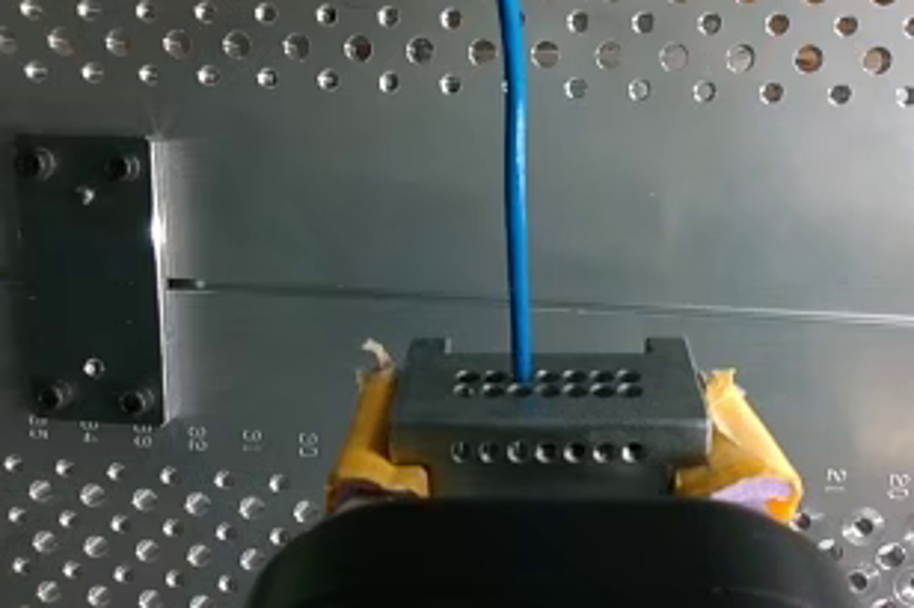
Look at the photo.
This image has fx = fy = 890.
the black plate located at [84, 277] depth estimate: 0.31 metres.
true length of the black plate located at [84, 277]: 0.10 metres.
